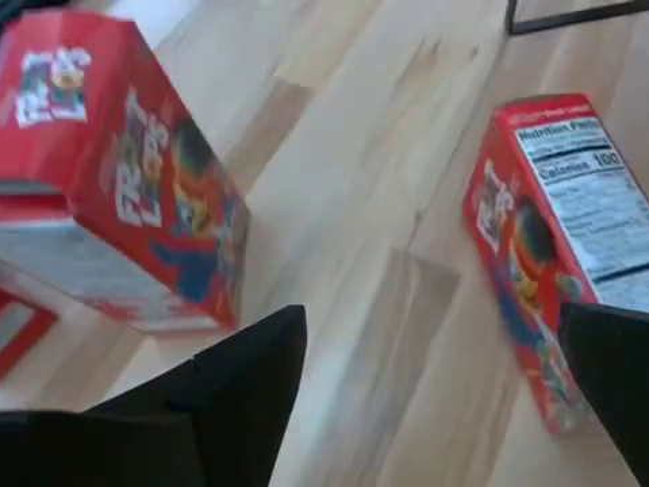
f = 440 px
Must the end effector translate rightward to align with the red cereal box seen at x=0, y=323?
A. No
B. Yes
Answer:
A. No
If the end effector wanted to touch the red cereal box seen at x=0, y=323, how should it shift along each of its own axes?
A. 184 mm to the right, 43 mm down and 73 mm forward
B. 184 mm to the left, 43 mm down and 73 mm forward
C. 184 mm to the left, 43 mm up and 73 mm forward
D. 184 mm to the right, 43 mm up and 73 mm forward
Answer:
B. 184 mm to the left, 43 mm down and 73 mm forward
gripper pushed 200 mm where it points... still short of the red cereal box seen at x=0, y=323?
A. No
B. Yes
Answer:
A. No
